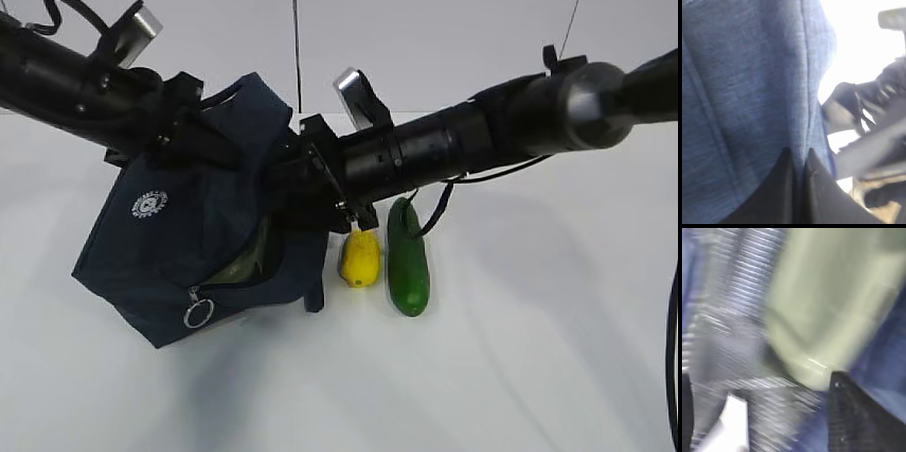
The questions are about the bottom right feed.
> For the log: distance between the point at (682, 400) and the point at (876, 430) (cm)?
~5.8 cm.
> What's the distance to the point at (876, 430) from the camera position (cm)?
~8.3 cm.
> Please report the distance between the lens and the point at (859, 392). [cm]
~10.3 cm.
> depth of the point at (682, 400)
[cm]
~10.1 cm.
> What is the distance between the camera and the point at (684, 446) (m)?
~0.106 m.
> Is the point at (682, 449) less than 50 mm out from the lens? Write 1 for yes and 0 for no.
0
